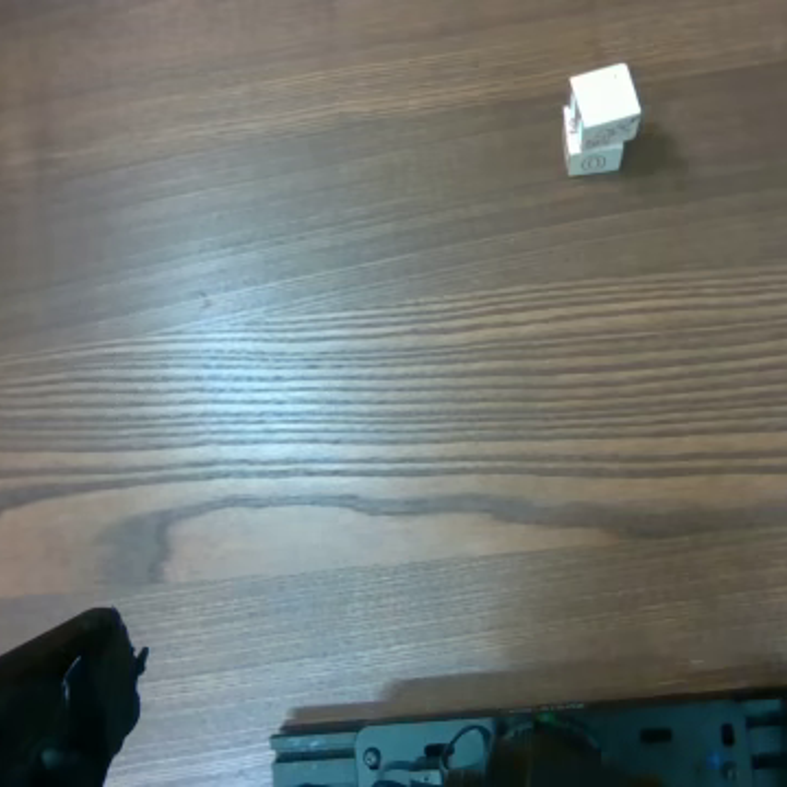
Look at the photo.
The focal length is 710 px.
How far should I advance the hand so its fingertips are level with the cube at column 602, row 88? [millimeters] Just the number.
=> 324
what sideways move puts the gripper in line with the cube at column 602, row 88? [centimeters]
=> right 6.3
